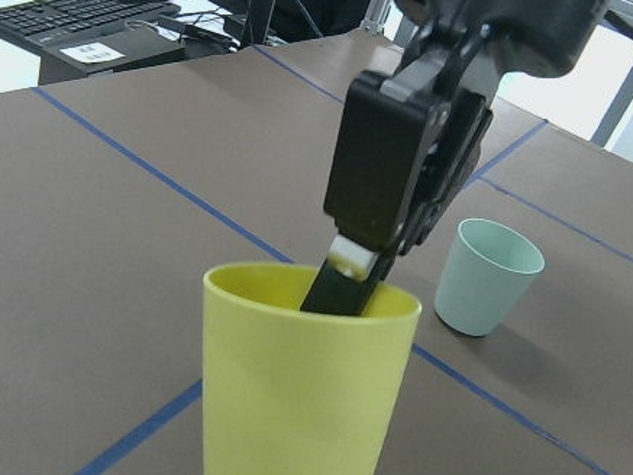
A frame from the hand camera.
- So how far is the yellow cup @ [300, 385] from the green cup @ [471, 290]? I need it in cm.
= 36.7
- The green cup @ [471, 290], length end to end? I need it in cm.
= 10.3
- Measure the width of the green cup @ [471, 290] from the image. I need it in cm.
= 6.7
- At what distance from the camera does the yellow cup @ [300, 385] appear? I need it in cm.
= 22.8
